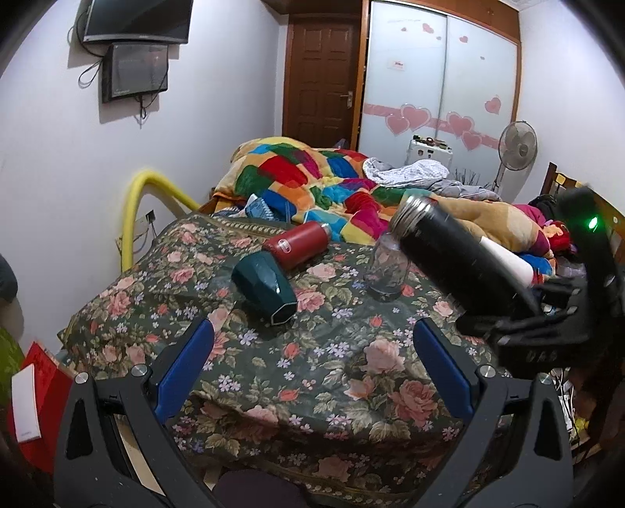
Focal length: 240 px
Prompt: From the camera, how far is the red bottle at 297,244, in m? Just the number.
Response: 0.377

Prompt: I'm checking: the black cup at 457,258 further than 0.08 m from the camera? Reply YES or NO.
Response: YES

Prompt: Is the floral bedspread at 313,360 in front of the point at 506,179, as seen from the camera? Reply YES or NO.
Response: YES

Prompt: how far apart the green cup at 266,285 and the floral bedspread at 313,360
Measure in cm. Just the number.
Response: 10.8

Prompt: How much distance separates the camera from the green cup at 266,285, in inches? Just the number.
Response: 11.4

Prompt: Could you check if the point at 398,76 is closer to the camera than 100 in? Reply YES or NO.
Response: YES

